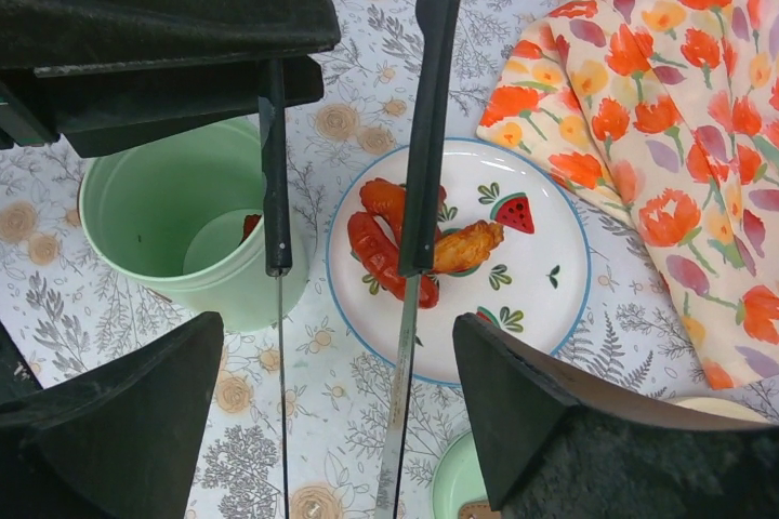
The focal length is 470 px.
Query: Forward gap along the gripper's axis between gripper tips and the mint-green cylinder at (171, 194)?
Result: Approximately 16.7 centimetres.
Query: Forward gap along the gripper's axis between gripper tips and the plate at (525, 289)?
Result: Approximately 14.1 centimetres.
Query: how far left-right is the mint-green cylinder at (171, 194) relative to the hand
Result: Just about 11.8 centimetres to the left.
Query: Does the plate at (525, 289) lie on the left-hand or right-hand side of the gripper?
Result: The answer is right.
